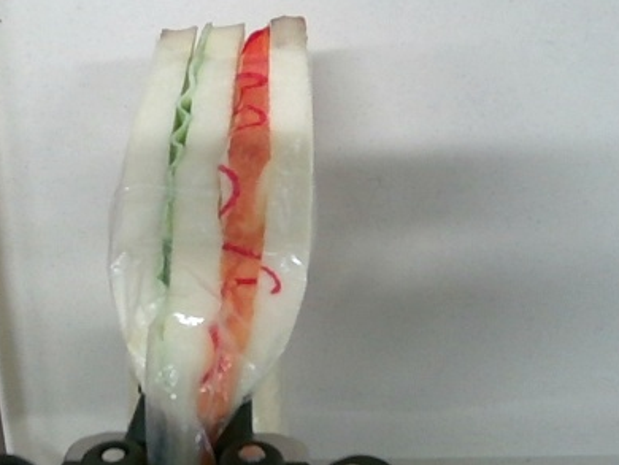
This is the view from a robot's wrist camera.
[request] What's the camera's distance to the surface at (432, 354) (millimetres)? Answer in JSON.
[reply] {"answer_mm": 273}
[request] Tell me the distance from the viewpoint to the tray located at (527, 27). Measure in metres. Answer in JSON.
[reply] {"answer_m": 0.239}
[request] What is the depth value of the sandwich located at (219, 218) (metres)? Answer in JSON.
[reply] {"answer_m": 0.149}
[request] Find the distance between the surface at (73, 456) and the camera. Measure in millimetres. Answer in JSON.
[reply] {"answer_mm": 119}
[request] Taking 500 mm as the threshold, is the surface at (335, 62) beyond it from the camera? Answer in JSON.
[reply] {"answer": false}
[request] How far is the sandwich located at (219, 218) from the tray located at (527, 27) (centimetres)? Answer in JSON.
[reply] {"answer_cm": 15.6}
